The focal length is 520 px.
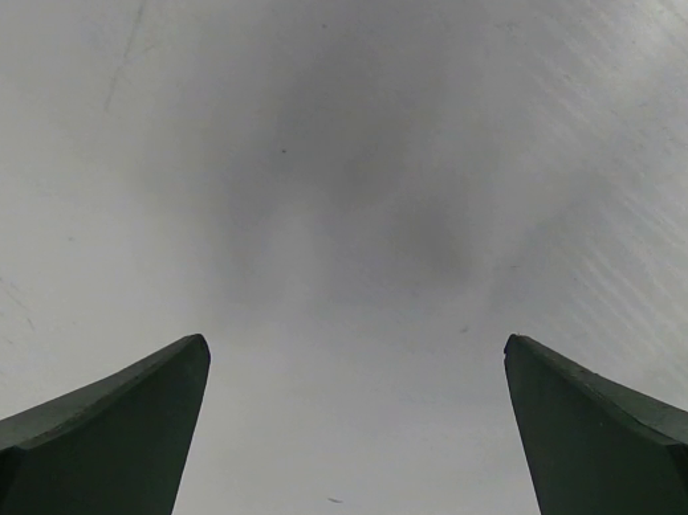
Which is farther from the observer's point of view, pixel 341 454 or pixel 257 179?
pixel 341 454

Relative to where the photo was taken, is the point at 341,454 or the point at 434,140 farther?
the point at 341,454

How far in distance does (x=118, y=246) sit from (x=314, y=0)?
12.9 cm

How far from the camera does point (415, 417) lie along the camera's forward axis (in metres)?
0.207

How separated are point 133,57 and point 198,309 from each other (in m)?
0.098

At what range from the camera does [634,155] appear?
131 mm

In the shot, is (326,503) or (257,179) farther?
(326,503)

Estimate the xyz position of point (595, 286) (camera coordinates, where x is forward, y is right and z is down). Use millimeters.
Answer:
(152, 75, 9)

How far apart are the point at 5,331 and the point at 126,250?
0.393ft

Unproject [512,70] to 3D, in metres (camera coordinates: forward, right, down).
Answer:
(0.131, 0.042, -0.047)

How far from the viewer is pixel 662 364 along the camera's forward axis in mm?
158

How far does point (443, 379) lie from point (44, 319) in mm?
199

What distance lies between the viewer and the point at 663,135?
127 millimetres

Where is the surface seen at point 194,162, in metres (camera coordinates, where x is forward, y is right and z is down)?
(0.179, -0.051, -0.032)

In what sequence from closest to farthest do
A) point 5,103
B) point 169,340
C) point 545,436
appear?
point 545,436
point 5,103
point 169,340

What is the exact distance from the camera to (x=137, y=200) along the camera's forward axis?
19.7 cm

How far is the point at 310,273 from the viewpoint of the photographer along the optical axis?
0.612 feet

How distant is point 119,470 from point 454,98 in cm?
11.7

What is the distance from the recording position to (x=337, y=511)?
0.863 ft

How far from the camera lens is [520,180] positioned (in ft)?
0.473

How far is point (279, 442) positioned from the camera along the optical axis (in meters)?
0.248

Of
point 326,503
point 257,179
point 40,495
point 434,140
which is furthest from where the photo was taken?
point 326,503

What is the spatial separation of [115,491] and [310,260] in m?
0.104
